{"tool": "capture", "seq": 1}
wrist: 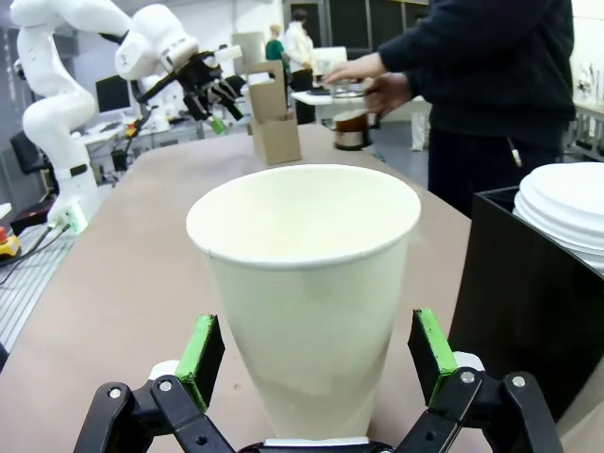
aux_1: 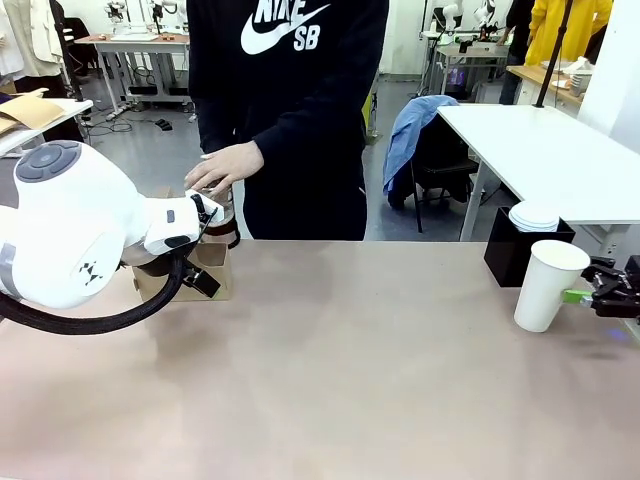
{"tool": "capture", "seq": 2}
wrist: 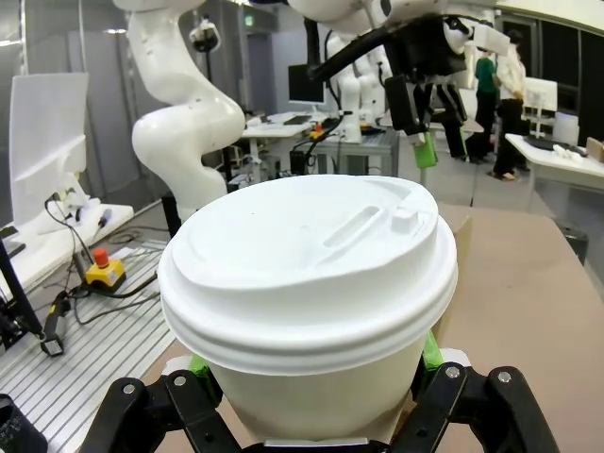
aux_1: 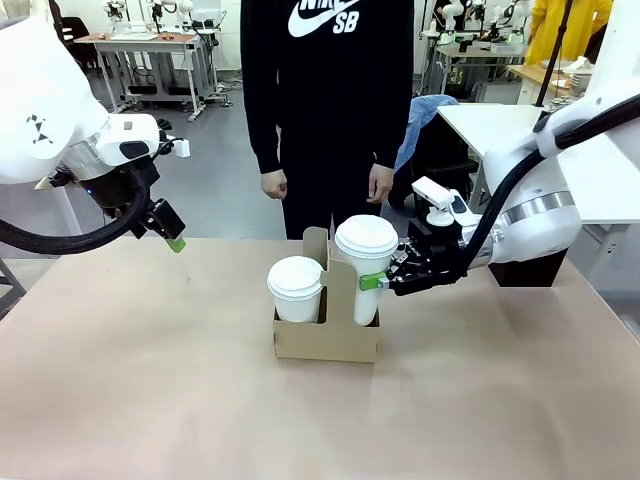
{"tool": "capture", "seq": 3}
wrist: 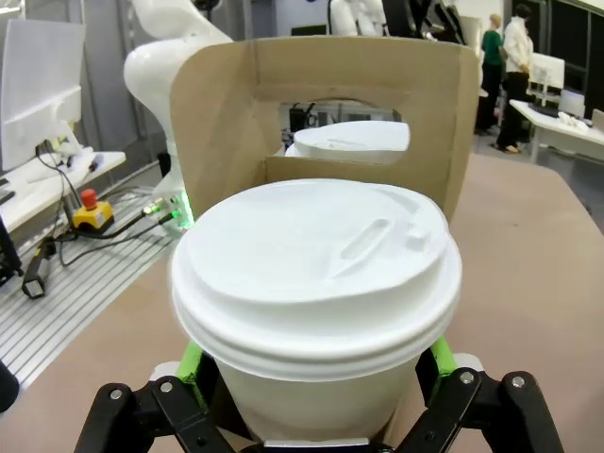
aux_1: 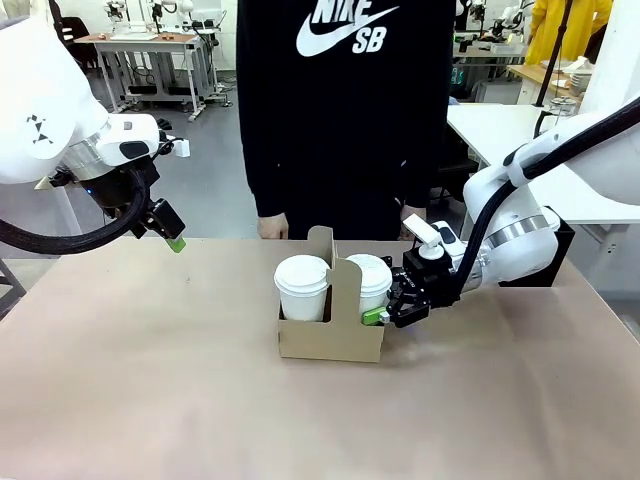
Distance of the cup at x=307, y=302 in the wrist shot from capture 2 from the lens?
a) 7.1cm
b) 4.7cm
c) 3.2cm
a) 7.1cm
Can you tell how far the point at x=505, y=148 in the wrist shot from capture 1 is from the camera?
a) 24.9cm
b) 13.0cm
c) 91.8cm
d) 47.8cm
d) 47.8cm
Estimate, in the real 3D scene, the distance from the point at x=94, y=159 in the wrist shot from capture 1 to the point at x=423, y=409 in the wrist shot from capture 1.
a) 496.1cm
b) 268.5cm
b) 268.5cm
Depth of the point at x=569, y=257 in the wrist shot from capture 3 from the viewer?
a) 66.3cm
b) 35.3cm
b) 35.3cm
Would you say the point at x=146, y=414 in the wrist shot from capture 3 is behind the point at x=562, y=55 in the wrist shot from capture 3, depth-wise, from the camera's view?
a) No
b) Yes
a) No
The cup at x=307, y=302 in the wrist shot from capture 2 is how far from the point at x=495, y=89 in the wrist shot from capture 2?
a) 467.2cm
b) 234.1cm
a) 467.2cm
